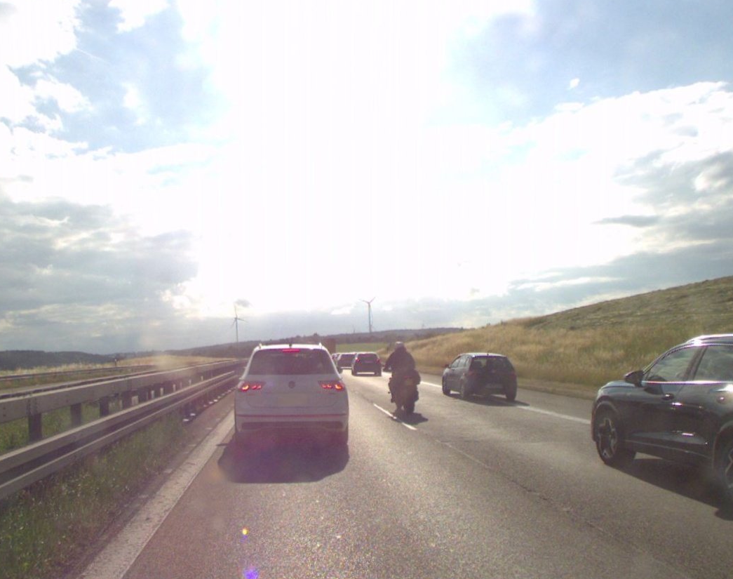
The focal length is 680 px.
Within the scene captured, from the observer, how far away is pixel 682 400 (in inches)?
305

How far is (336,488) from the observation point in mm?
7297

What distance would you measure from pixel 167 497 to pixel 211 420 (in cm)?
822

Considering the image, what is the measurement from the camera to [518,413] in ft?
54.4

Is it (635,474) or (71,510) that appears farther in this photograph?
(635,474)

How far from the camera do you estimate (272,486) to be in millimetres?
7439

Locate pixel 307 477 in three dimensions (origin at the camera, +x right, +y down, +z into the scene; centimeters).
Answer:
(-73, 223, 801)

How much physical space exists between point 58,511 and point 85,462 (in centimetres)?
166

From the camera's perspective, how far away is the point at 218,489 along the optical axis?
285 inches

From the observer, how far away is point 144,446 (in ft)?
28.2

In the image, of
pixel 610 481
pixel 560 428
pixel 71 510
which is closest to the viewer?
pixel 71 510

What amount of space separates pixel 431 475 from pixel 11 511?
499 centimetres

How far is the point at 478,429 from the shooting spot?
13.4m

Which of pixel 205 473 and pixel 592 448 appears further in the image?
pixel 592 448

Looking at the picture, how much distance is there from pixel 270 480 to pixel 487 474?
2.60 m

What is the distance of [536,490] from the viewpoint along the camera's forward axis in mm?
7415

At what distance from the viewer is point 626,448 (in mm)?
8859

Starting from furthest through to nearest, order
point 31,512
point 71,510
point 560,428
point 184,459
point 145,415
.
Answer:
point 560,428 > point 145,415 > point 184,459 > point 71,510 > point 31,512

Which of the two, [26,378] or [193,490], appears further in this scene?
[26,378]

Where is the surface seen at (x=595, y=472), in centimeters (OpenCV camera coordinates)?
(273, 221, 857)

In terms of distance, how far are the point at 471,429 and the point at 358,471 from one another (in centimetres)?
506

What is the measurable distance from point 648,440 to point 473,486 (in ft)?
7.41

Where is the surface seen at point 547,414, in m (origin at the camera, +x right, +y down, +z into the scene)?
(4.13, 2.93, 16.51)
